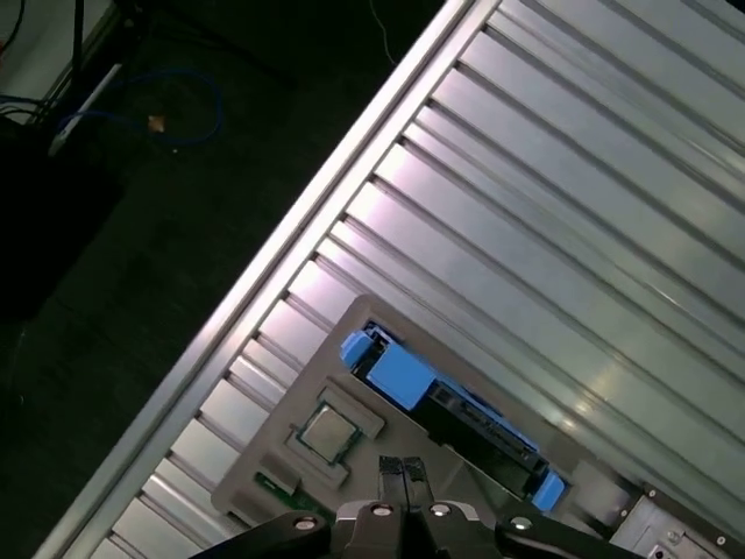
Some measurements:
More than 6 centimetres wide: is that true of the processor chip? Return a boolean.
False

